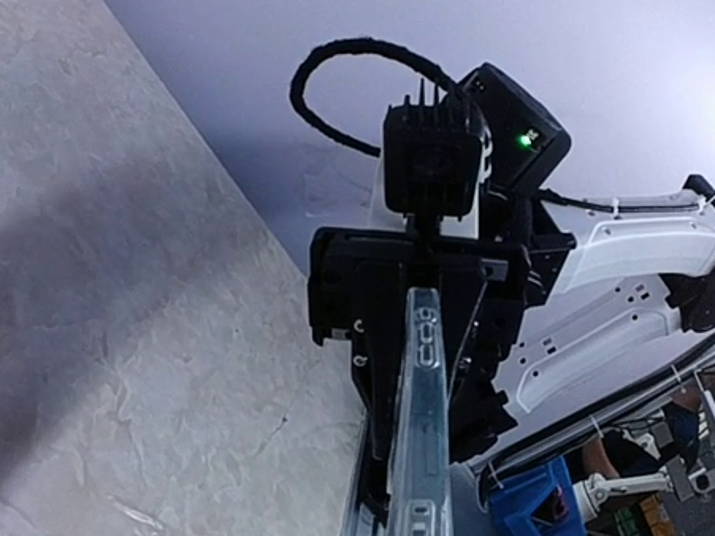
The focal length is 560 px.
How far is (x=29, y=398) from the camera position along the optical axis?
249 millimetres

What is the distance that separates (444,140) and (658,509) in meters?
4.07

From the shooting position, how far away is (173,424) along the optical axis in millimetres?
338

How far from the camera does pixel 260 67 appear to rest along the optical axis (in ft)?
2.21

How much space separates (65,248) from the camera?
334 millimetres

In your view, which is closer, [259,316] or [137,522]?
[137,522]

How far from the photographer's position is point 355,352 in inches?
10.25

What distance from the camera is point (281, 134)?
700mm

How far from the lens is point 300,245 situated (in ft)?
2.45

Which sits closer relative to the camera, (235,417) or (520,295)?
(520,295)

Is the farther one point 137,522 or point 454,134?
point 137,522

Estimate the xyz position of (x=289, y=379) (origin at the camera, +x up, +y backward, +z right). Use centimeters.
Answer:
(-10.3, -50.6, -6.3)

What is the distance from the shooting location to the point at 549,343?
1.651ft

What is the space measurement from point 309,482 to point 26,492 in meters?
0.26

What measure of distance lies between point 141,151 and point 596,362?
0.46 m

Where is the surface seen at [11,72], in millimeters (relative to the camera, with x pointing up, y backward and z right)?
(160, -367, -270)

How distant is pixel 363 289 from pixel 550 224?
196mm

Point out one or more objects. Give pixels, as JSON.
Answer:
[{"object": "clear plastic phone case", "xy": [416, 525]}]
